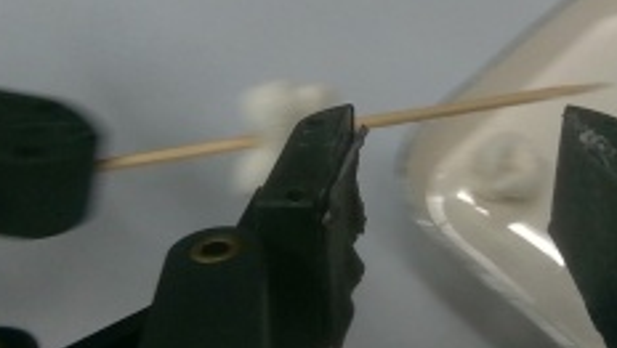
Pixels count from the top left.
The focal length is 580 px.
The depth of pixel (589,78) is 20.8cm.
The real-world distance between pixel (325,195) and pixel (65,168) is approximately 6.2cm.
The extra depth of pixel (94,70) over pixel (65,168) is 16.4cm.
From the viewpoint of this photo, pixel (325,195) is 7.6cm away.
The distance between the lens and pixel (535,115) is 20.5cm.
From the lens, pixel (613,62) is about 20.9cm away.
